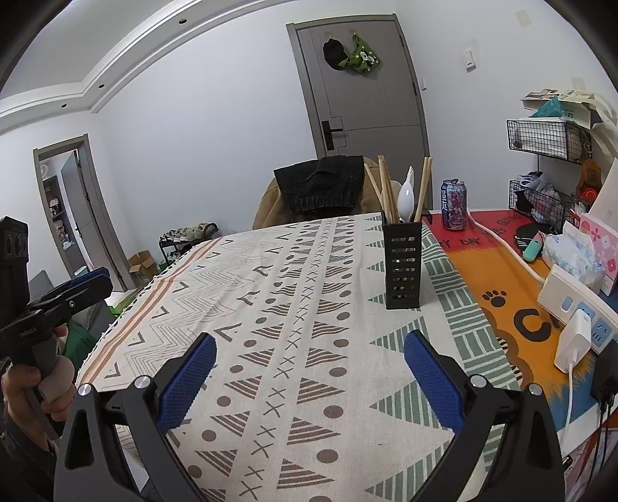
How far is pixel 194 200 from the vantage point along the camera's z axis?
1980 millimetres

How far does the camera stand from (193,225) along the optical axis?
210.6 cm

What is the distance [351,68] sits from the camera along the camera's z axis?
130.3 cm

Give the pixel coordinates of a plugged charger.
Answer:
(576, 340)

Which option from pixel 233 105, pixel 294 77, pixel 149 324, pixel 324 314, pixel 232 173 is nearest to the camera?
pixel 324 314

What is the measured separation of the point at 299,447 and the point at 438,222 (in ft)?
1.891

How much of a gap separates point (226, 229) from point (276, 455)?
6.984ft

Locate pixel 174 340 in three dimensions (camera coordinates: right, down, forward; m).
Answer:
(-0.222, 0.125, 0.331)

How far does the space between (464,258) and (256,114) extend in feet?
5.931

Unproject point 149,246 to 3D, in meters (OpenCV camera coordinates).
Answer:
(-1.852, -0.214, 2.307)

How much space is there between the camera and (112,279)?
233.6 centimetres

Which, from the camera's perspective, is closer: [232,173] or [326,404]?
[326,404]

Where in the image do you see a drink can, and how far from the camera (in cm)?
[454,205], 45.0 cm

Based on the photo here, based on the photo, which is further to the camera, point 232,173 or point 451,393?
point 232,173

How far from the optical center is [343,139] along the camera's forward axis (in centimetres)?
161.4

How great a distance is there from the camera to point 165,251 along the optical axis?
6.856 feet

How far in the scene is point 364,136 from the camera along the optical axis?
1579 mm

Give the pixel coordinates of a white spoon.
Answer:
(405, 198)

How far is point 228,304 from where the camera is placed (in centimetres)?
39.6

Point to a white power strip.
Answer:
(572, 306)

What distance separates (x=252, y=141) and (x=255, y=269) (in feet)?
5.241
